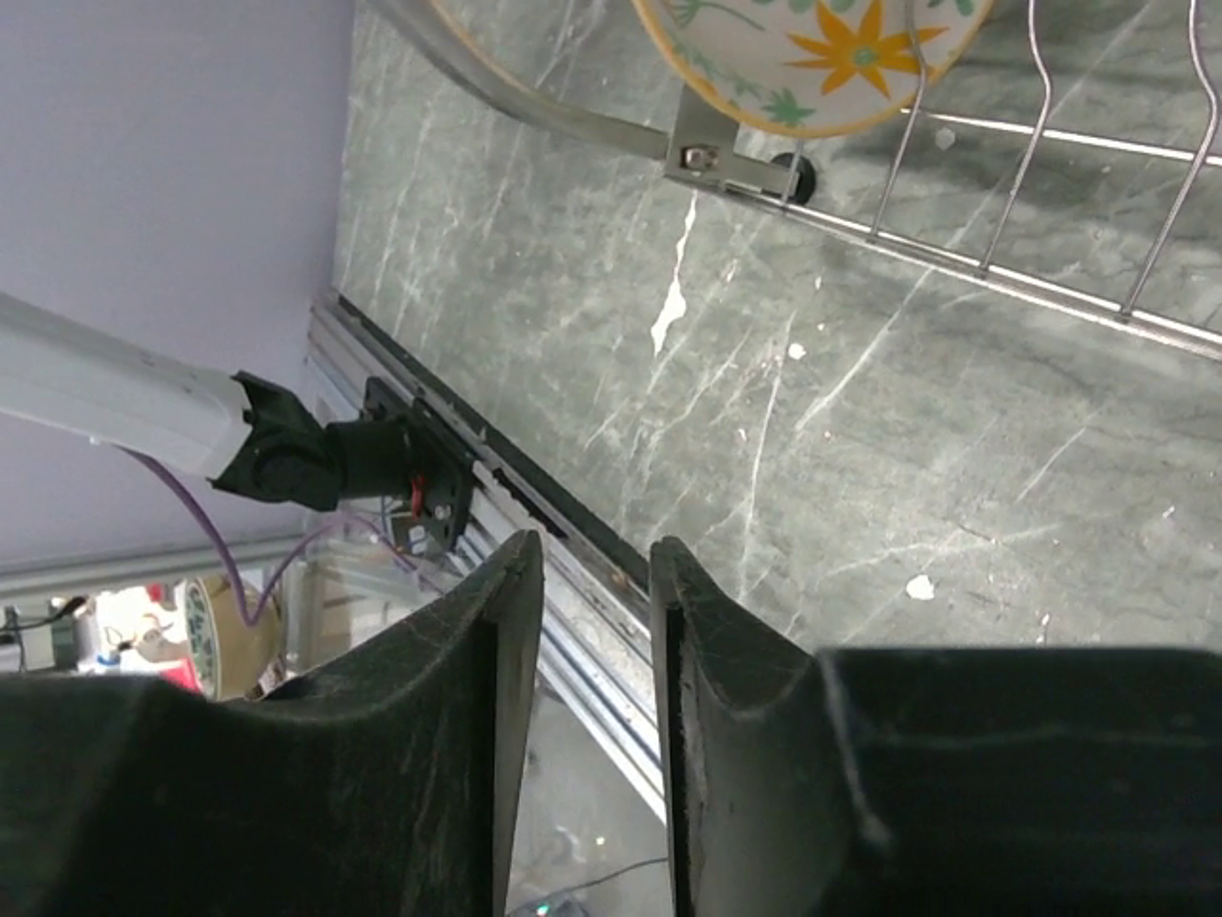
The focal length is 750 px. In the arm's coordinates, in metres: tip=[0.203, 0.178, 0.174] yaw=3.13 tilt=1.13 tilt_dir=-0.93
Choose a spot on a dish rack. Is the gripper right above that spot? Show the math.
Dish rack: at (697, 153)
Going straight down, the gripper lands at: (1005, 481)
Gap right in the image ~ -0.076 m
Gap up in the image ~ 0.111 m
Image right, in the arm's axes = (cos(yaw), sin(yaw)) = (cos(3.13), sin(3.13)) = (-1.000, 0.012)
Image up, in the arm's axes = (-sin(yaw), cos(yaw)) = (-0.012, -1.000)
Move = gap right * image right + gap up * image up = -0.076 * (-1.000, 0.012) + 0.111 * (-0.012, -1.000) = (0.075, -0.112) m
Target = tip + move = (0.203, 0.178) + (0.075, -0.112) = (0.278, 0.066) m
Distance to move = sqrt(0.075**2 + (-0.112)**2) = 0.135 m
Lined up (within 0.02 m)? 0.135 >= 0.02, so no
